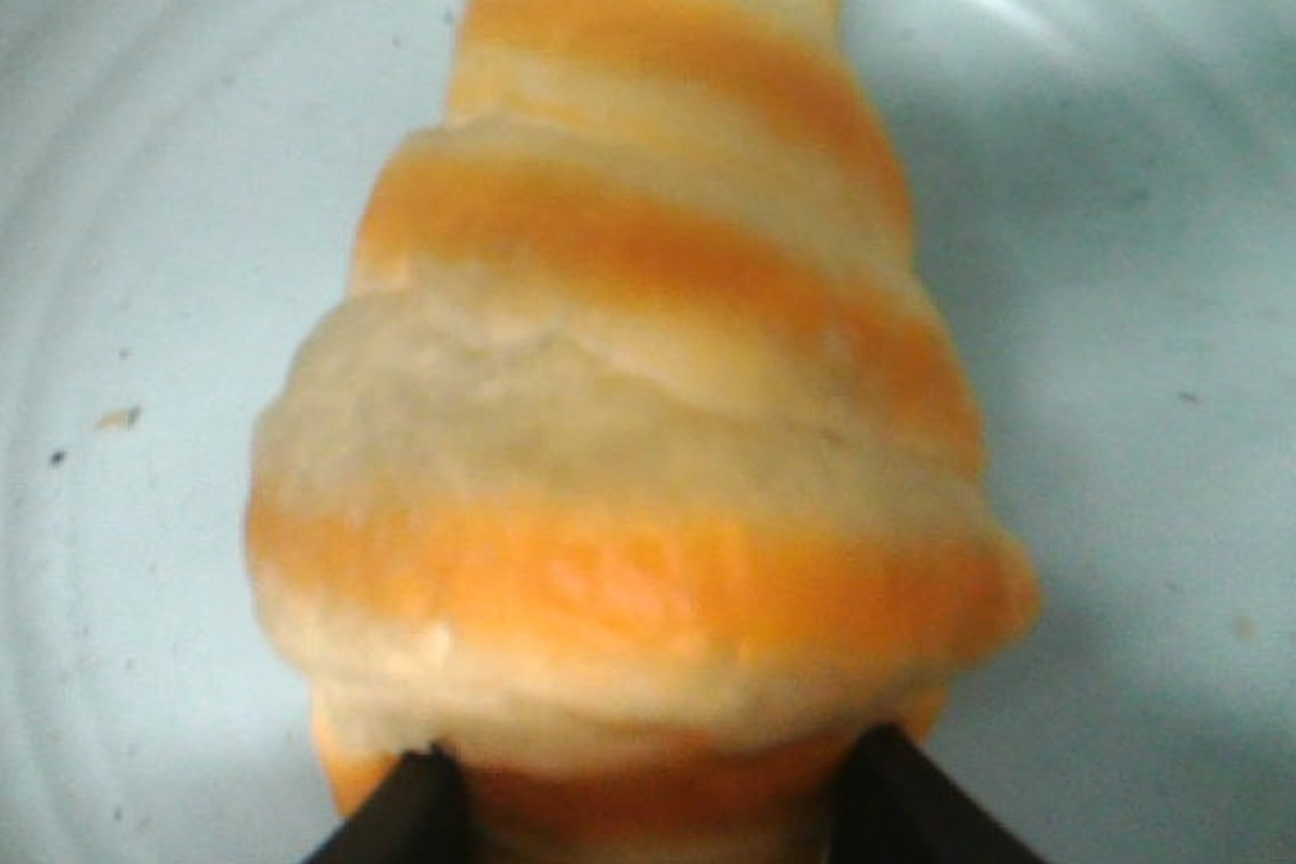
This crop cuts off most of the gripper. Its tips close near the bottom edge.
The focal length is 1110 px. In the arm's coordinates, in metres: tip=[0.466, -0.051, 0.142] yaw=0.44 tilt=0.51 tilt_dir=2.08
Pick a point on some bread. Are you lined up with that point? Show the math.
Bread: pixel (624, 520)
Spot straight below the gripper: (663, 822)
Error right in the picture ≈ 0.000 m
Error up in the picture ≈ 0.028 m
Picture right, in the arm's axes = (cos(yaw), sin(yaw)) = (cos(0.44), sin(0.44)) = (0.905, 0.426)
Picture up, in the arm's axes = (-sin(yaw), cos(yaw)) = (-0.426, 0.905)
Move = error right × picture right + error up × picture up = 0.000 × (0.905, 0.426) + 0.028 × (-0.426, 0.905) = (-0.012, 0.025) m
Target = tip + move = (0.466, -0.051) + (-0.012, 0.025) = (0.454, -0.026) m
Length of the move = √((-0.012)² + 0.025²) = 0.028 m
Lined up (within 0.02 m)? 0.028 ≥ 0.02, so no
